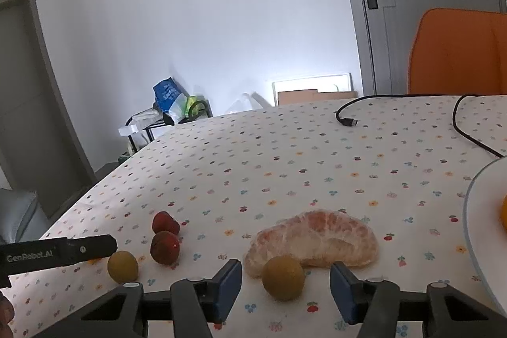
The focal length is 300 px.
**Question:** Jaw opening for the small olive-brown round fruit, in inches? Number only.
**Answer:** 1.0

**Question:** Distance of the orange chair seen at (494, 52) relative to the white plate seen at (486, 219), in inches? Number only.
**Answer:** 23.3

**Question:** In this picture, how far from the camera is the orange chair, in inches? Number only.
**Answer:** 19.3

